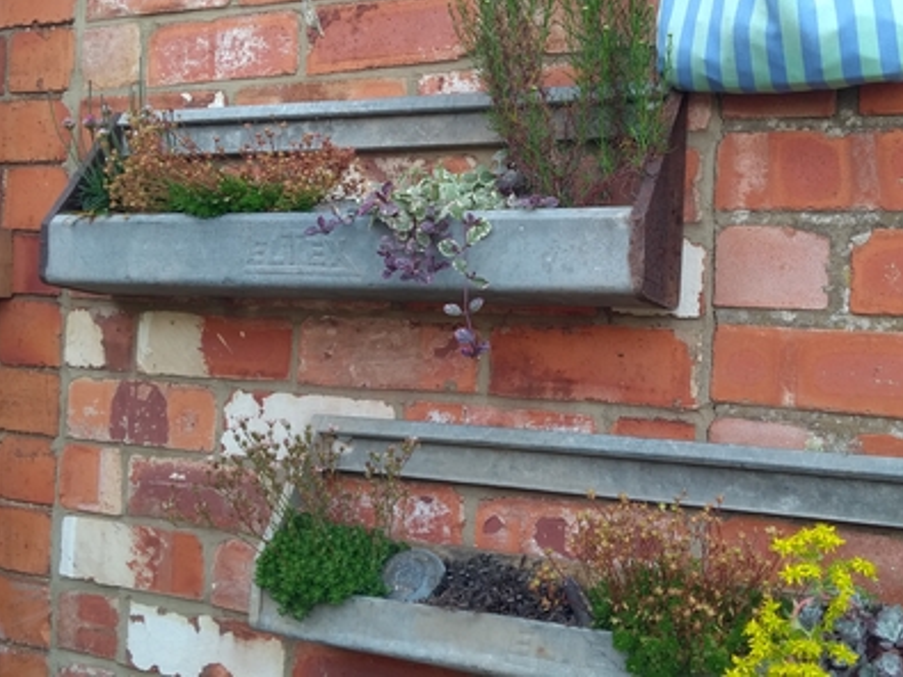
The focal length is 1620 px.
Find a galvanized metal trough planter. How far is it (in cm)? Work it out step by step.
Pixel: (348, 250)
Endpoints: (46, 227), (682, 218)
Span in pixels = sqrt((682 - 46)^2 + (227 - 218)^2) = 636 px
Real span ≈ 57.7 cm
Distance from the camera = focal length * real span / span in pixels = 1620 * 57.7 / 636 = 147.0 cm
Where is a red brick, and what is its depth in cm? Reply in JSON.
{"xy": [842, 371], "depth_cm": 138.9}
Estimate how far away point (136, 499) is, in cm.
169.1
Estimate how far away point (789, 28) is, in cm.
132.7
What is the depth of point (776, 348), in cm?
141.6
